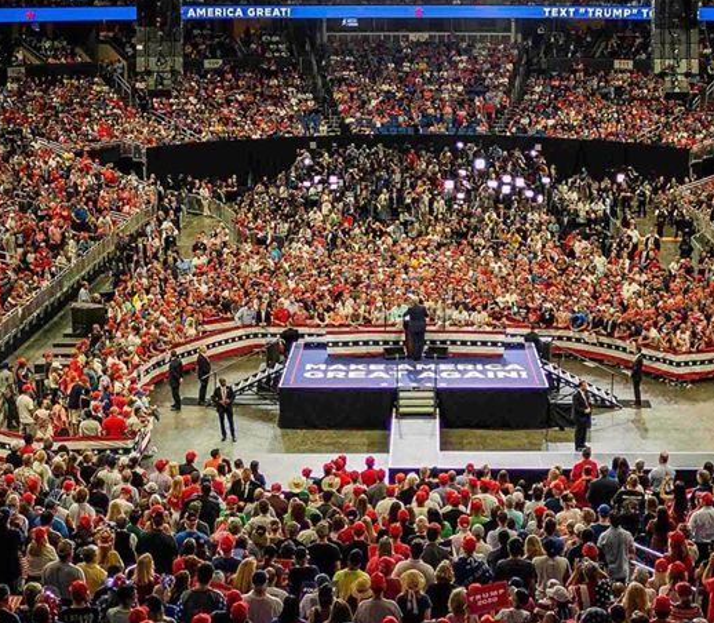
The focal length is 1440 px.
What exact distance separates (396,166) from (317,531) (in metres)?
33.4

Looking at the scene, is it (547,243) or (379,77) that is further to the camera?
(379,77)

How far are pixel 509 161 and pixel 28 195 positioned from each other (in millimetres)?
16263

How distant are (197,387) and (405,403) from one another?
580 centimetres

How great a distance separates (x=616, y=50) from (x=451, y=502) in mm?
40752

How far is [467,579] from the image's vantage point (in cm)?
1214

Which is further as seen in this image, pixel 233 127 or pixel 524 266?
pixel 233 127

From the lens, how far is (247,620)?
32.2 ft

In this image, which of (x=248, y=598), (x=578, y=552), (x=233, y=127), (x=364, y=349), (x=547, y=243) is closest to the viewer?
(x=248, y=598)

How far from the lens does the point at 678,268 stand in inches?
1394

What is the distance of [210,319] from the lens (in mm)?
33092

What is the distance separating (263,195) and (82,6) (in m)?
13.5

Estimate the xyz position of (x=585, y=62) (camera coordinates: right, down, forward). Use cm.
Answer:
(851, -924, 5413)

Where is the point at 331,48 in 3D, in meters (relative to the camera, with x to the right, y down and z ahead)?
(-0.97, -10.15, 56.80)

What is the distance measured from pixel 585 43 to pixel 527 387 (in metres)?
31.0

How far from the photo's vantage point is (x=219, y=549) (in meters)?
13.6

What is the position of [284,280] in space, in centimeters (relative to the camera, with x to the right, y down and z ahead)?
(-172, -73, 3448)

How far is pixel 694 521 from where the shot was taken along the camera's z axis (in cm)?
1458

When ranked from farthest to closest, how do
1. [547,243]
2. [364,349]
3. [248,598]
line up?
[547,243] > [364,349] > [248,598]

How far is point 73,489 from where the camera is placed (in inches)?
655

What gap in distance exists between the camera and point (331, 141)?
163 ft

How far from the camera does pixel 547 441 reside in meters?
27.0
